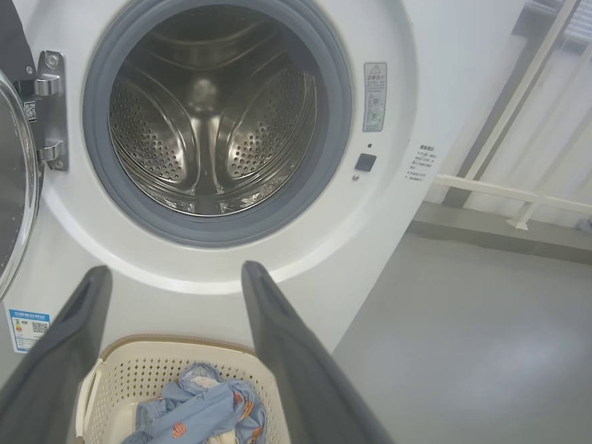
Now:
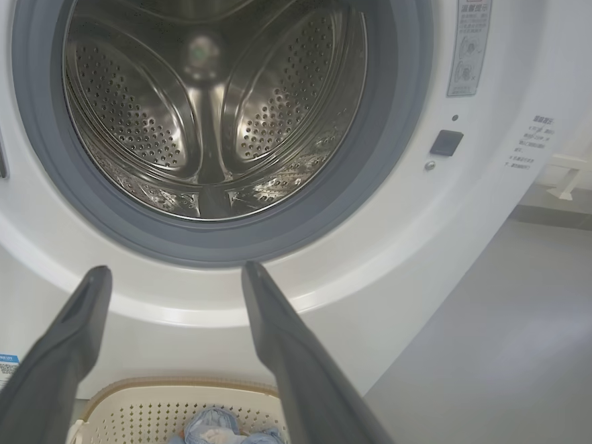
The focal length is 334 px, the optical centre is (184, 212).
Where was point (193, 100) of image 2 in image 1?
[194, 127]
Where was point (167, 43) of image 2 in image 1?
[176, 83]
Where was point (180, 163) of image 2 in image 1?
[181, 177]
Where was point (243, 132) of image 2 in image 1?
[233, 155]
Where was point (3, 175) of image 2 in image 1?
[65, 170]
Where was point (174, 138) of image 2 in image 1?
[177, 156]
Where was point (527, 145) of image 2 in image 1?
[419, 164]
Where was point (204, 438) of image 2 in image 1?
[194, 381]
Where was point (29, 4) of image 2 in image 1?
[102, 63]
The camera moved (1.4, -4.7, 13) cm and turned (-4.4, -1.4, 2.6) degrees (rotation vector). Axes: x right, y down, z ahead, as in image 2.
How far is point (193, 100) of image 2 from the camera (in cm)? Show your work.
In image 1: (194, 127)
Lens distortion: small
Corrected for the turn = (194, 127) rotated by (4.4, 1.4, -2.6) degrees = (198, 98)
Disparity in x = 198 − 193 = 5 px, too small to triangulate
Estimated depth ≈ 56.2 cm
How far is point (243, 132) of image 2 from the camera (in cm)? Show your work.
In image 1: (233, 155)
Lens distortion: small
Corrected for the turn = (233, 155) rotated by (4.4, 1.4, -2.6) degrees = (239, 126)
Disparity in y = 126 − 132 = -6 px, too small to triangulate
Estimated depth ≈ 59.6 cm
